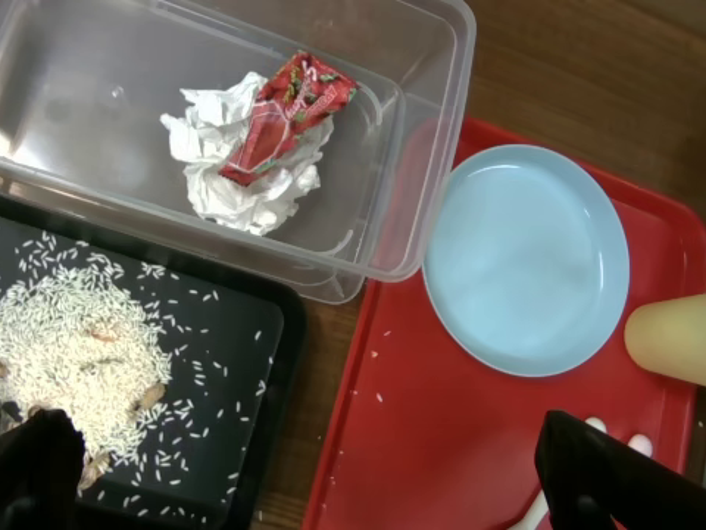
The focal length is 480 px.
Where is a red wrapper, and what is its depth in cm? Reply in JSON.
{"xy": [311, 90], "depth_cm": 35.4}
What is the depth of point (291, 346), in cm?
34.4
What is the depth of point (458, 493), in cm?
36.0
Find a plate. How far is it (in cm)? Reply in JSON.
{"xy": [525, 265], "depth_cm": 39.4}
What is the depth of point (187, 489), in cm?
32.3
